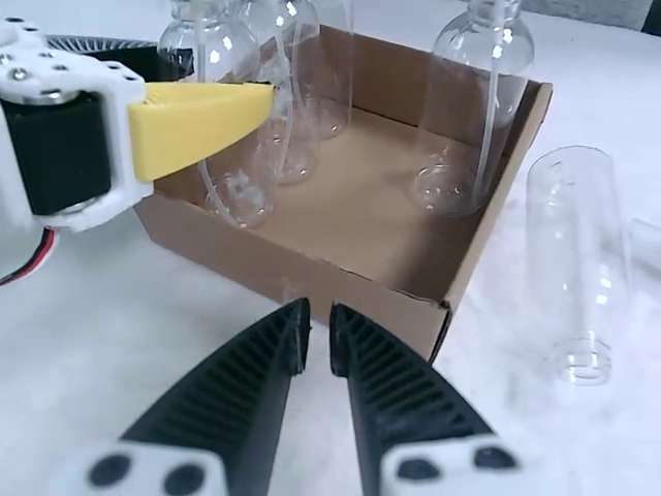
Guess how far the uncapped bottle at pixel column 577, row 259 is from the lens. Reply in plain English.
I'd estimate 0.254 meters.
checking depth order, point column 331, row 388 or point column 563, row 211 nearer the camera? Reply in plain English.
Looks like point column 331, row 388.
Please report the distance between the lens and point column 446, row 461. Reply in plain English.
0.076 meters from the camera.
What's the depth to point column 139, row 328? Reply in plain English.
0.226 meters.
